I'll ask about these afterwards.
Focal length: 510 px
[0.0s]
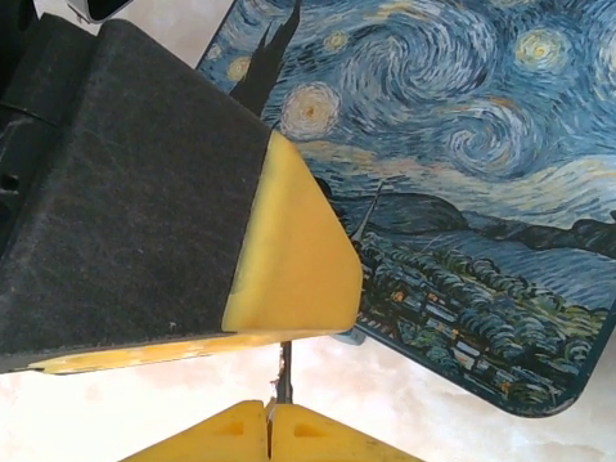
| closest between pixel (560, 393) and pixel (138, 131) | pixel (138, 131) |
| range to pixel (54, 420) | 276 millimeters |
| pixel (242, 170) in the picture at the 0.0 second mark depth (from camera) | 83 millimeters |
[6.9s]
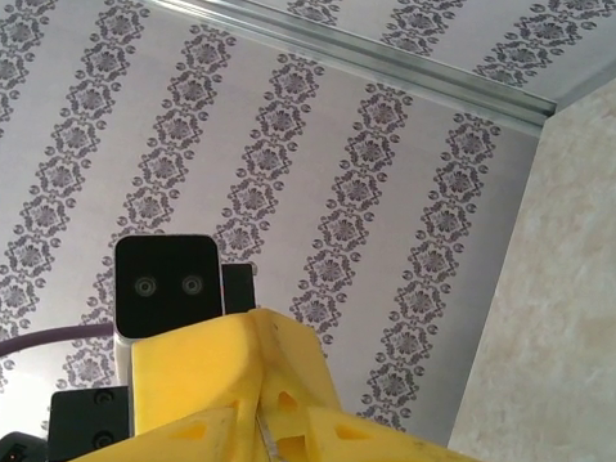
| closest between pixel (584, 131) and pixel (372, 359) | pixel (584, 131) |
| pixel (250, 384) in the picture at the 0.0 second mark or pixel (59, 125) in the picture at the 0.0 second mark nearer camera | pixel (59, 125) in the picture at the 0.0 second mark |
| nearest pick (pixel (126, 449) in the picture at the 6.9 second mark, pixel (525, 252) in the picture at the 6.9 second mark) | pixel (126, 449) in the picture at the 6.9 second mark |
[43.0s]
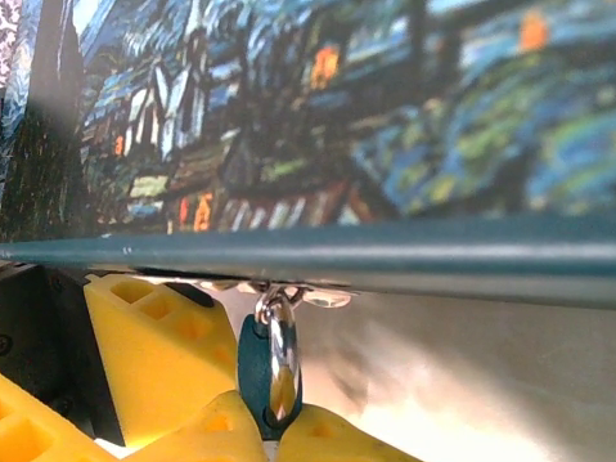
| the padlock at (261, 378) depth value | 88 millimeters |
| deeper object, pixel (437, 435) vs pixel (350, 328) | pixel (350, 328) |
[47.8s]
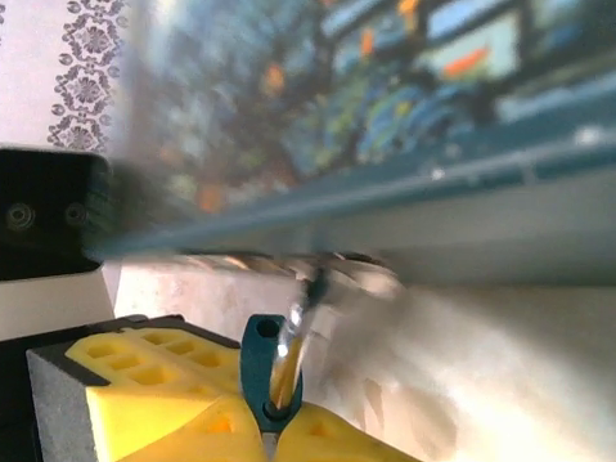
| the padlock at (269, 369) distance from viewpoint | 92 millimeters |
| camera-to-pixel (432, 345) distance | 138 millimeters |
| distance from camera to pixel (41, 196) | 156 millimeters |
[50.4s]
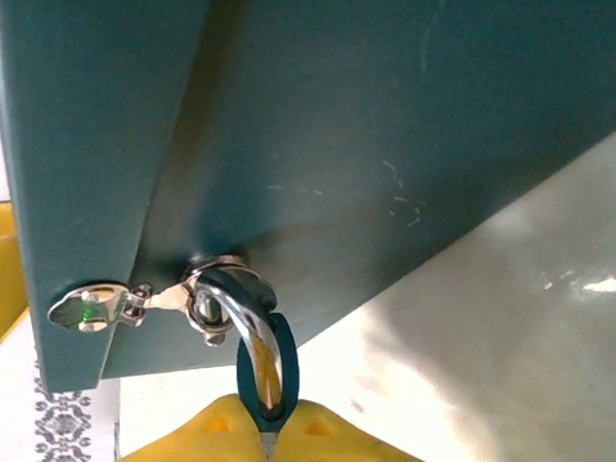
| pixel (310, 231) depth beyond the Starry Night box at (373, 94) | 29 millimeters |
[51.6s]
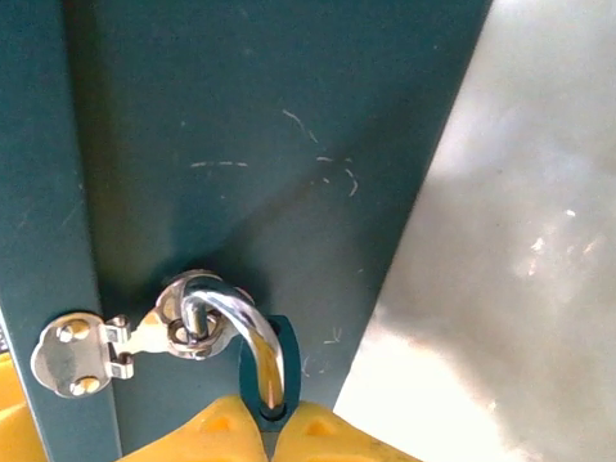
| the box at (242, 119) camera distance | 74 millimeters |
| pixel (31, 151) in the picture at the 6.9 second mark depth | 698 millimeters |
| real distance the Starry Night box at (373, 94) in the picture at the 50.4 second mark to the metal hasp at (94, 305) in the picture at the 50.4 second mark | 59 millimeters |
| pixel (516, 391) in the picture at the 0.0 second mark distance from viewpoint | 139 millimeters |
